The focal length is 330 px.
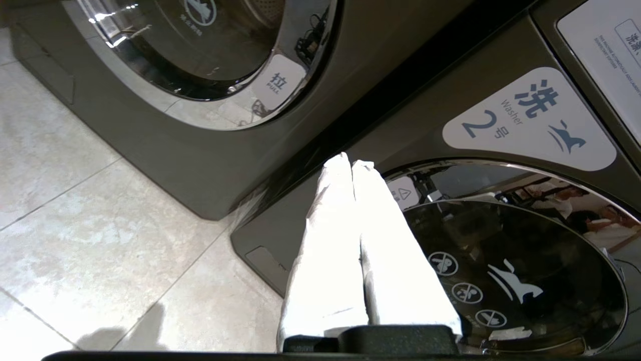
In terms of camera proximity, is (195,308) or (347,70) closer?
(347,70)

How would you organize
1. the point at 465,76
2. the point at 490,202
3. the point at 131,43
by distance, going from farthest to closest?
the point at 131,43 → the point at 490,202 → the point at 465,76

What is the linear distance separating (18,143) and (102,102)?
0.232m

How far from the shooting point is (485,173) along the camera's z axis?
471 millimetres

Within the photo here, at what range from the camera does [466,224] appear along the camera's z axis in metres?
0.547

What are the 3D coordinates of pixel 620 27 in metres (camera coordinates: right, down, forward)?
(0.295, -0.153, 0.320)

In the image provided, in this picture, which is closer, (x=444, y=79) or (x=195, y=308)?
(x=444, y=79)

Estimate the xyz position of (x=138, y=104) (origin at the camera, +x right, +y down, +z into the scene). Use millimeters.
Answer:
(-398, -175, 718)

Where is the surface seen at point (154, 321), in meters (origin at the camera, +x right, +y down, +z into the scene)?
(-0.400, 0.331, 0.790)

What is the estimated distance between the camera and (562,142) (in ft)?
1.305

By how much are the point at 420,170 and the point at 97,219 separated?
776 millimetres

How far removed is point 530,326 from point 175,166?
85.8 cm

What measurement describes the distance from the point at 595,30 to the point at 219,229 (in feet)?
3.034

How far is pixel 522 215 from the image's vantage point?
1.615 ft

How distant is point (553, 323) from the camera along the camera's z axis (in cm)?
60.5

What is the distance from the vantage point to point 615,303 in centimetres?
51.9

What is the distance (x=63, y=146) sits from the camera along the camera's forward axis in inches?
32.95

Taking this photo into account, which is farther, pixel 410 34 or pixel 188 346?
pixel 188 346

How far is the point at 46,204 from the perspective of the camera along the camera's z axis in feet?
2.509

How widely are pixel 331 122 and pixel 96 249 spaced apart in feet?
2.130

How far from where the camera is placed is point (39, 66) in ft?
2.619

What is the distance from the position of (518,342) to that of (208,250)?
792 millimetres

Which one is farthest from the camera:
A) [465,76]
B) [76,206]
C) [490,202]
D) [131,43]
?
[76,206]
